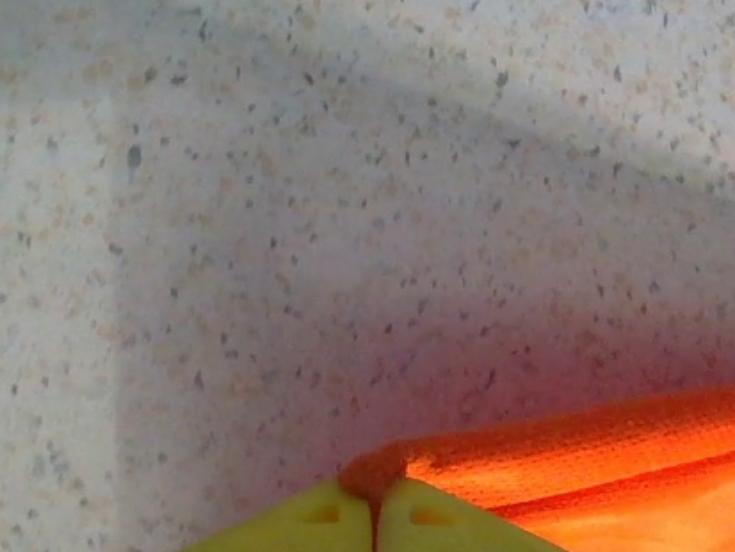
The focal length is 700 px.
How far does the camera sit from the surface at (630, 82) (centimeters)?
18.9 cm
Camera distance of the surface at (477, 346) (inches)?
7.4 in
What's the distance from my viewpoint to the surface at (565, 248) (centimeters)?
18.9 cm
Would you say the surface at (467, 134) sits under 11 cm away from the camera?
No
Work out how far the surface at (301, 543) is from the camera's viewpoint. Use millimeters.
73 mm
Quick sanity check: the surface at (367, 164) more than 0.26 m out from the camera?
No
